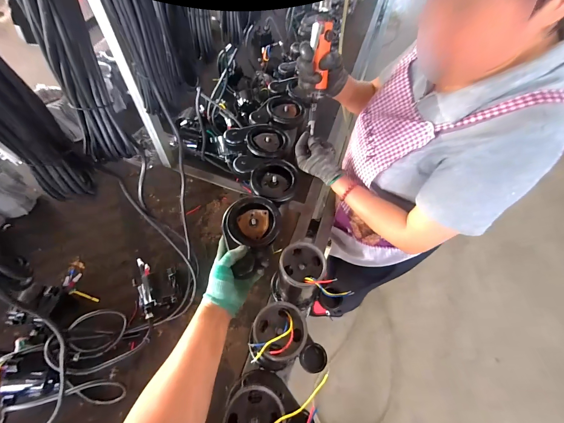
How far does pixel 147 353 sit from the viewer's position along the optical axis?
1.814 feet

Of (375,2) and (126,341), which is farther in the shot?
(375,2)

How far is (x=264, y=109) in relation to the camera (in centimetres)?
72.7

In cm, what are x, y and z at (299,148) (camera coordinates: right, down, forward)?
(4.1, -14.7, 59.2)

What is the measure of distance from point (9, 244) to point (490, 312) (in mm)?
2050

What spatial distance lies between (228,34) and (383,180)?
0.488 meters

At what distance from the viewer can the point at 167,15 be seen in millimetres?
395

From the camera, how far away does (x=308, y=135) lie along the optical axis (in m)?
0.595

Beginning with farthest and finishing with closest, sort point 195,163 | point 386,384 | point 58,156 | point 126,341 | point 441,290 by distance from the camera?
point 441,290 → point 386,384 → point 195,163 → point 126,341 → point 58,156

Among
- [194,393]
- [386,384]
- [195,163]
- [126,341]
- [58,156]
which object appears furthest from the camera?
[386,384]

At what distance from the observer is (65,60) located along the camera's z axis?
28.0cm

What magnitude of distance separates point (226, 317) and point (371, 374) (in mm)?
1134

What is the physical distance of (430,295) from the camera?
60.00 inches

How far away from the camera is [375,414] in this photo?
117.2 centimetres

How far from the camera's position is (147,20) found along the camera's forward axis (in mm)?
342

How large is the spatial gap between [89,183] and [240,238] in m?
0.265

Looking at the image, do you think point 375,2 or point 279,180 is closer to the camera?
point 279,180

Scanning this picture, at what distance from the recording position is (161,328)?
1.872 feet

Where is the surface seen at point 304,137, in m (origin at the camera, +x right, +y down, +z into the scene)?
(0.053, -0.174, 0.593)

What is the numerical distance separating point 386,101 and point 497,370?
1555mm

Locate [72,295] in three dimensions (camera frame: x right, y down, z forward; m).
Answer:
(-0.462, 0.186, 0.558)

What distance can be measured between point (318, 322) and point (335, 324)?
3.55 inches

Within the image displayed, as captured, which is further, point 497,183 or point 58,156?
point 497,183
